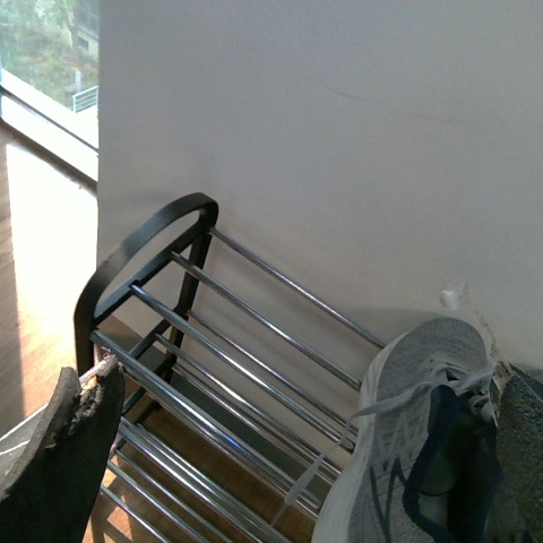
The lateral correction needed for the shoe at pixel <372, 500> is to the right.
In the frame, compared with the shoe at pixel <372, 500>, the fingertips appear higher.
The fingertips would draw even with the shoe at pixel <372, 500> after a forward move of 99 millimetres.
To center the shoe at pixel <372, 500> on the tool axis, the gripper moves 61 millimetres right and 196 millimetres down.
